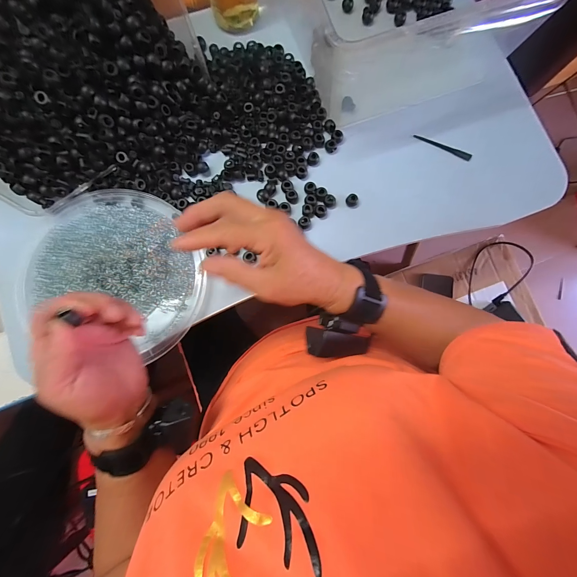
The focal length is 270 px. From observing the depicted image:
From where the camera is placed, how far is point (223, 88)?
38.1 centimetres

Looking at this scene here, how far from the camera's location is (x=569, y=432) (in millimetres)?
138

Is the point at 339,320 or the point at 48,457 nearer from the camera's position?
the point at 339,320

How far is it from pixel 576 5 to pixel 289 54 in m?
1.319

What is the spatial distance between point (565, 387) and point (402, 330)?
0.395 feet

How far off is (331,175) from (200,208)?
252 millimetres

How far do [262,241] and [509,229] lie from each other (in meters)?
1.431

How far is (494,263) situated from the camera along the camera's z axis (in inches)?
25.27

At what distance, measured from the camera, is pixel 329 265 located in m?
0.244

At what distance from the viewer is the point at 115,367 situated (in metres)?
0.254

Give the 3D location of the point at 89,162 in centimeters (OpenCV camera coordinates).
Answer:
(-25.7, -16.3, 35.1)

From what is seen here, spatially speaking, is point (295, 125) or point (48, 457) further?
point (48, 457)

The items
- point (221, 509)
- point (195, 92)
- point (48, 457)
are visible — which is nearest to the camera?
point (221, 509)

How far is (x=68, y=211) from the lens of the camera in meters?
0.372

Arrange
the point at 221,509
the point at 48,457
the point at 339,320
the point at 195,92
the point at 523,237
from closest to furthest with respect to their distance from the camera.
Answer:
1. the point at 221,509
2. the point at 339,320
3. the point at 195,92
4. the point at 48,457
5. the point at 523,237

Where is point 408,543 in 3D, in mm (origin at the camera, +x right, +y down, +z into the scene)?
(58, 124, 132)

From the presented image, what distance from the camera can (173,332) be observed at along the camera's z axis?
0.356 metres

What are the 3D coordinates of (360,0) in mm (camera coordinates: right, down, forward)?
(114, -457, 430)

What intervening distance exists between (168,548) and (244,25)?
0.672 meters

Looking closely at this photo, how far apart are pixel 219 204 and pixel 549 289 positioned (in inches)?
59.81

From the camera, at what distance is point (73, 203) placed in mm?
372

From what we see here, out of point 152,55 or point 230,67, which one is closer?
point 152,55

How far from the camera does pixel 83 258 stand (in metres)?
0.326
